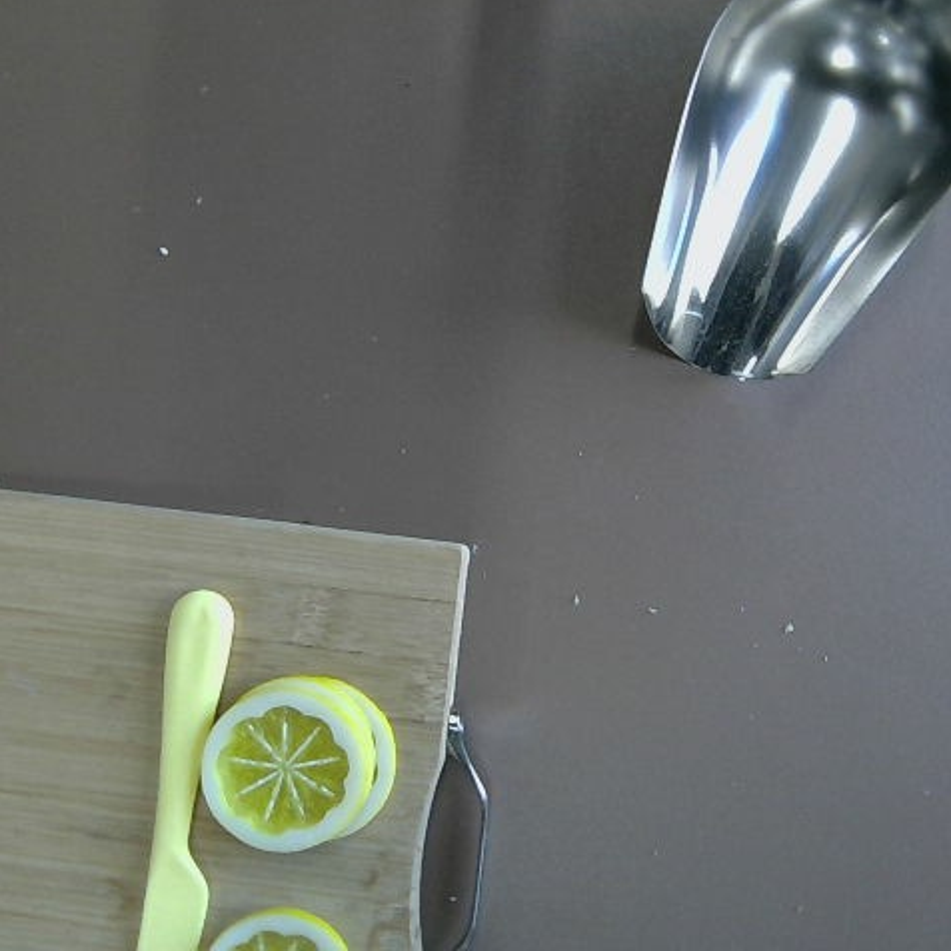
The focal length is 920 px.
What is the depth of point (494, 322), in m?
0.35
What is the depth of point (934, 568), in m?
0.34
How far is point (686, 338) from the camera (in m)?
0.33
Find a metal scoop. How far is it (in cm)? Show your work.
Location: (834, 112)
Edges: (677, 136), (929, 208)
Span in the image = √((929 - 677)² + (208 - 136)²) = 262 px
Real span ≈ 8.9 cm
Distance from the camera = focal length · real span / span in the image = 920 · 8.9 / 262 = 31.3 cm
